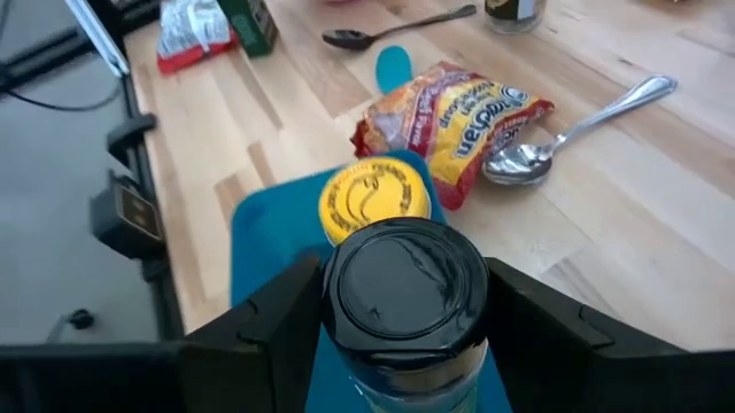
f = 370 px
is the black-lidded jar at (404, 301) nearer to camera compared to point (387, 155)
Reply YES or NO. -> YES
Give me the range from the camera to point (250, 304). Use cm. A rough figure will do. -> Looks like 7 centimeters.
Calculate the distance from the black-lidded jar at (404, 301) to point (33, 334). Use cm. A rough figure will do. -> Just about 179 centimeters.
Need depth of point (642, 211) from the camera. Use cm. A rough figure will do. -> It's roughly 25 centimeters from the lens.
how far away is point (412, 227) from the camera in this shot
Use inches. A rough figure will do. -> Close to 4 inches.
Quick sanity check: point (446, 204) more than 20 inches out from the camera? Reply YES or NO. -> NO
